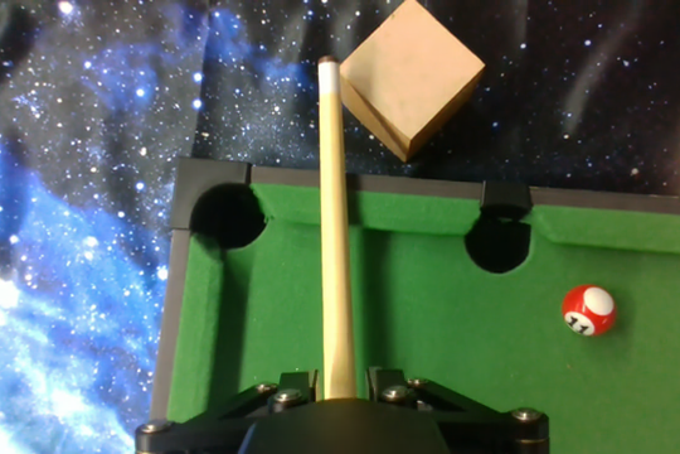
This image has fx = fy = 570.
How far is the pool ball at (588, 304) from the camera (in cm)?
26.8
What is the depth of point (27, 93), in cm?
37.3
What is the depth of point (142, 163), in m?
0.37
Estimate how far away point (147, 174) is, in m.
0.36
